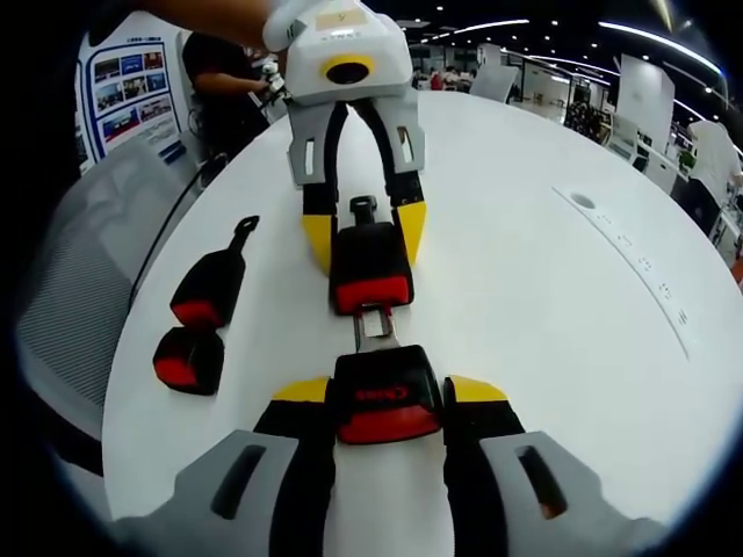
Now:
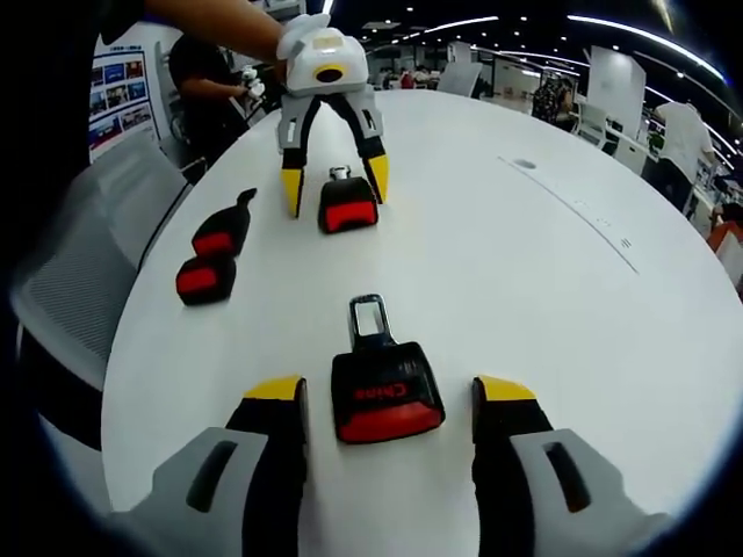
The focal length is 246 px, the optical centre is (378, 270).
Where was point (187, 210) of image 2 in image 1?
[183, 233]
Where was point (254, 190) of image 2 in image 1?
[256, 219]
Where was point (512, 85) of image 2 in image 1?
[542, 90]
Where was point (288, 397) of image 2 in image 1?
on the gripper
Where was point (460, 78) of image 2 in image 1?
[492, 81]
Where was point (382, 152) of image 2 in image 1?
[419, 197]
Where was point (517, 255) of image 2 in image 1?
[579, 360]
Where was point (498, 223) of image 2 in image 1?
[562, 305]
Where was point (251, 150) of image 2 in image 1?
[264, 156]
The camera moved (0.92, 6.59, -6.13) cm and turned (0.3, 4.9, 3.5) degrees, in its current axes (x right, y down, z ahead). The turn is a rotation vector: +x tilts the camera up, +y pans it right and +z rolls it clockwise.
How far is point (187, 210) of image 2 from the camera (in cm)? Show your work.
Same point in image 1: (183, 233)
Lens distortion: too large to triangulate
Estimated depth ≈ 30.8 cm
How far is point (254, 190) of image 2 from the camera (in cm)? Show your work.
Same point in image 1: (256, 219)
Lens distortion: too large to triangulate
Estimated depth ≈ 30.2 cm
